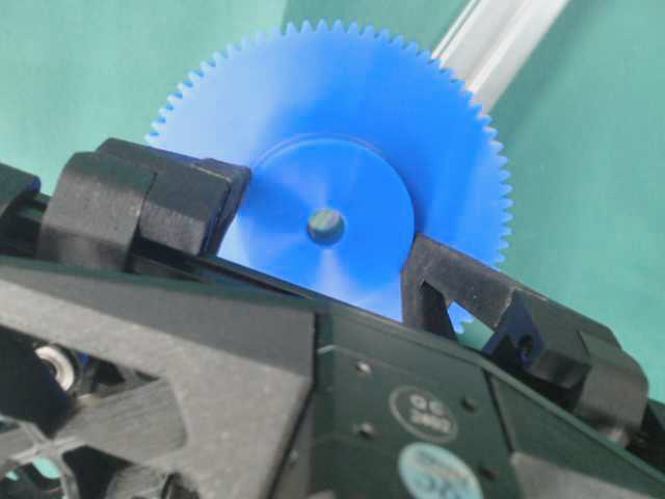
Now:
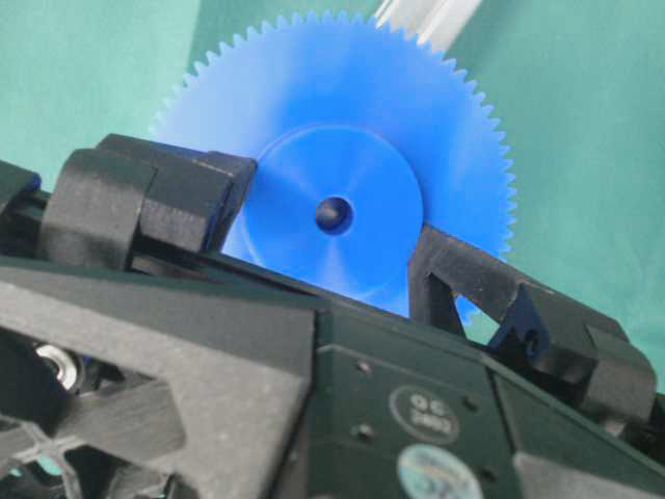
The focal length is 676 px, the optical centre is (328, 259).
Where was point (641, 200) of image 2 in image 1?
out of view
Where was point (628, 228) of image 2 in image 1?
out of view
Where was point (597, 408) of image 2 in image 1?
moved
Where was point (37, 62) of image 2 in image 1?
[125, 39]
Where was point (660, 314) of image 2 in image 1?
out of view
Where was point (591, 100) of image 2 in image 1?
out of view
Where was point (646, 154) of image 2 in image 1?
out of view
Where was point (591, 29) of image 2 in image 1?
out of view
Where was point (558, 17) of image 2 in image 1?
out of view
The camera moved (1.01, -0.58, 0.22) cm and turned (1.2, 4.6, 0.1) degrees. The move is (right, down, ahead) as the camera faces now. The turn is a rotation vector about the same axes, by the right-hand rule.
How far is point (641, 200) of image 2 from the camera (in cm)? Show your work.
Match in image 1: out of view, so can't triangulate
Depth by eye ≈ 30.4 cm
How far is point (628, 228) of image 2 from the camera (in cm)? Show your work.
Match in image 1: out of view, so can't triangulate
Depth by eye ≈ 30.6 cm
